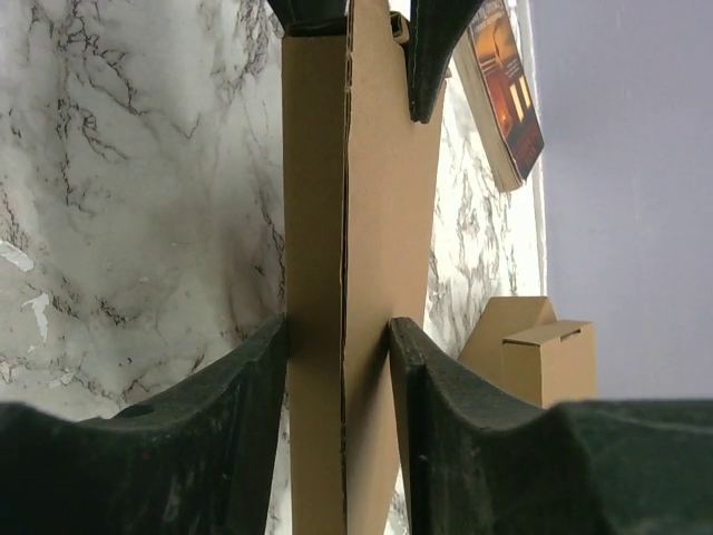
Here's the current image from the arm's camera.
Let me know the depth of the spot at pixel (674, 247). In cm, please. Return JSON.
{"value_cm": 49.3}

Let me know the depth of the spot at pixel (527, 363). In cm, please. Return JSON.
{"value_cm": 33.0}

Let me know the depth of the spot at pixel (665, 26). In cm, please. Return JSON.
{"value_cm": 48.3}

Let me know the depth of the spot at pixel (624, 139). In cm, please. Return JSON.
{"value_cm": 51.8}

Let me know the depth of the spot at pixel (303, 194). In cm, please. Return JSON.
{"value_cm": 11.9}

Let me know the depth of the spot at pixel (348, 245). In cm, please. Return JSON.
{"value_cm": 11.0}

